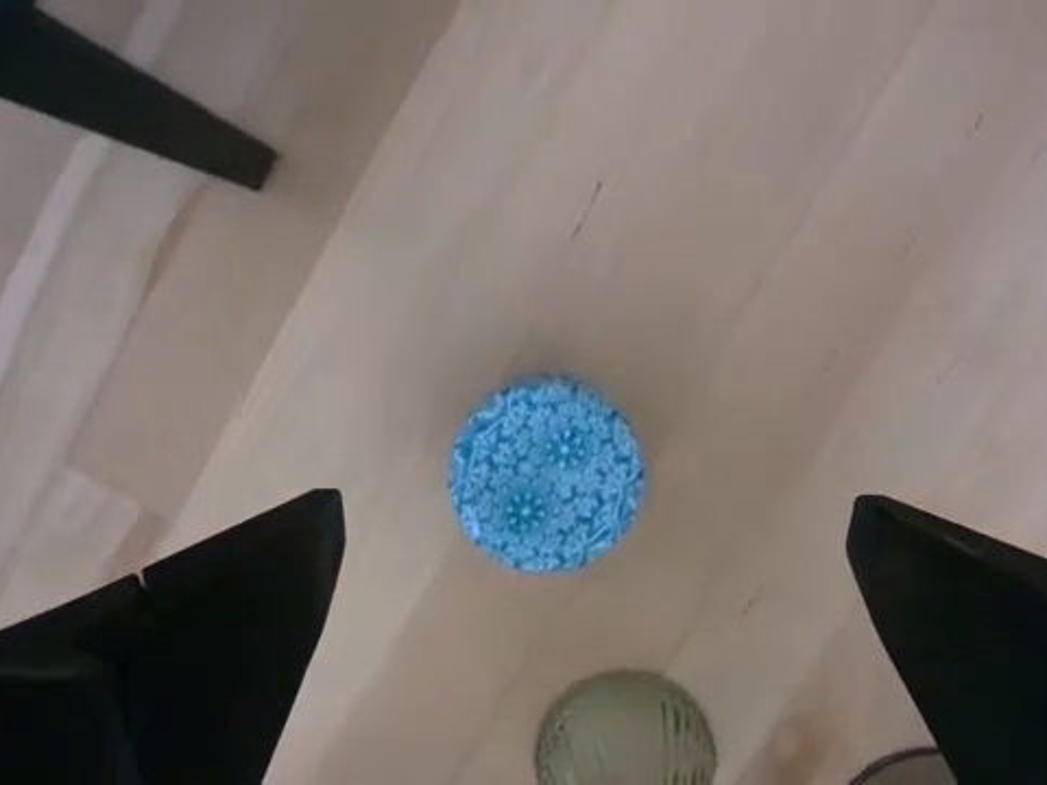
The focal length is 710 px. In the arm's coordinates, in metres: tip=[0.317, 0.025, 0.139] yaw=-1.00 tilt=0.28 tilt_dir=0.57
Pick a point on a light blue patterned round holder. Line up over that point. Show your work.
Light blue patterned round holder: at (544, 474)
Spot straight below the gripper: (561, 437)
Offset right in the picture ~ -0.005 m
Offset up in the picture ~ -0.012 m
Picture right, in the arm's axes = (cos(yaw), sin(yaw)) = (cos(-1.00), sin(-1.00)) = (0.540, -0.841)
Picture up, in the arm's axes = (-sin(yaw), cos(yaw)) = (0.841, 0.540)
Move = offset right * picture right + offset up * picture up = -0.005 * (0.540, -0.841) + (-0.012) * (0.841, 0.540) = (-0.013, -0.002) m
Goal = tip + move = (0.317, 0.025) + (-0.013, -0.002) = (0.304, 0.023) m
Length of the move = sqrt((-0.013)**2 + (-0.002)**2) = 0.013 m
Lined up before moving (within 0.02 m)? 0.013 < 0.02, so yes
